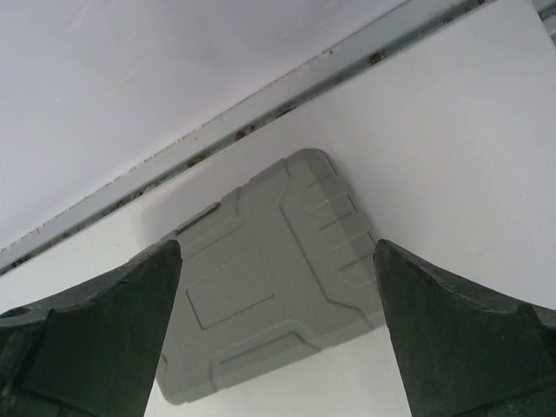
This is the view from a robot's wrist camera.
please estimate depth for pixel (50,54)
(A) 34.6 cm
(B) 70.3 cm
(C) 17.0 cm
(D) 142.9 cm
C
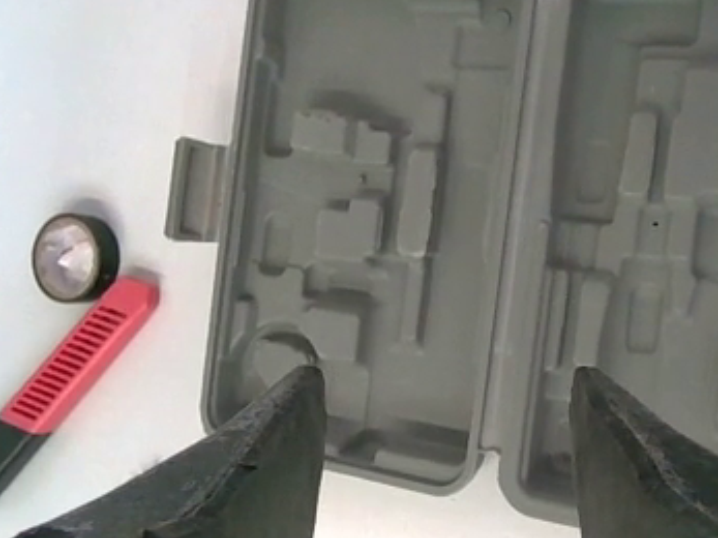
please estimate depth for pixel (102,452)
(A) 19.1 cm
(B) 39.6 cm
B
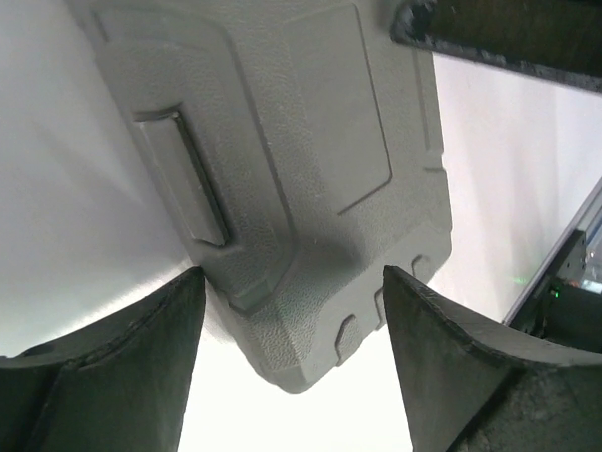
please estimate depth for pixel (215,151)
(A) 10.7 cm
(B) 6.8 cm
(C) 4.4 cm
A
